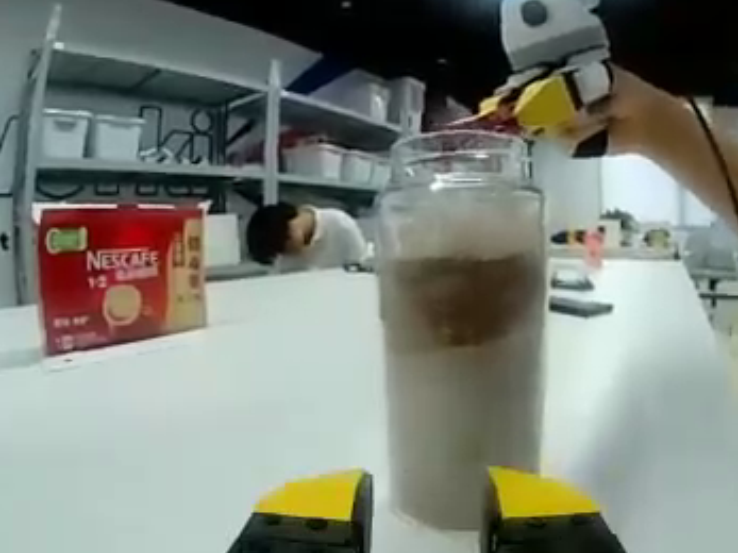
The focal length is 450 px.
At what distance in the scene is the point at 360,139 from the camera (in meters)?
3.83

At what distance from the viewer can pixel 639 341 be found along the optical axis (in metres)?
0.45

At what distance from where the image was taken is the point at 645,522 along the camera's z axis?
0.14m

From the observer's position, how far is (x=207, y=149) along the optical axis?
2.88m

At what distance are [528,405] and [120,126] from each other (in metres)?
2.31

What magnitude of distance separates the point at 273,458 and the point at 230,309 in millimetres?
571

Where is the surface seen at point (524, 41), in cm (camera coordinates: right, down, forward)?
(11.2, -17.8, 29.0)

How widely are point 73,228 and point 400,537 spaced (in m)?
0.48

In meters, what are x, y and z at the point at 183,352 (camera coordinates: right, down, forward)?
(-0.214, 0.086, 0.481)

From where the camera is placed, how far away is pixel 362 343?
1.697 ft

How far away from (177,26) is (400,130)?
6.600 feet

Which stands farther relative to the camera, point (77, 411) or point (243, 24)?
point (243, 24)

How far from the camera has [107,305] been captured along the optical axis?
483mm

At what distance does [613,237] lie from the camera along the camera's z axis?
3.04 metres

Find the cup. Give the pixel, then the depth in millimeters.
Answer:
[462,326], 156 millimeters

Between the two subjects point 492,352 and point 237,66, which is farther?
point 237,66

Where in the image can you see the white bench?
[30, 475]

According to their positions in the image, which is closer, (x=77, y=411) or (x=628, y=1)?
(x=77, y=411)

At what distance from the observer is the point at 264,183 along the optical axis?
258.0cm
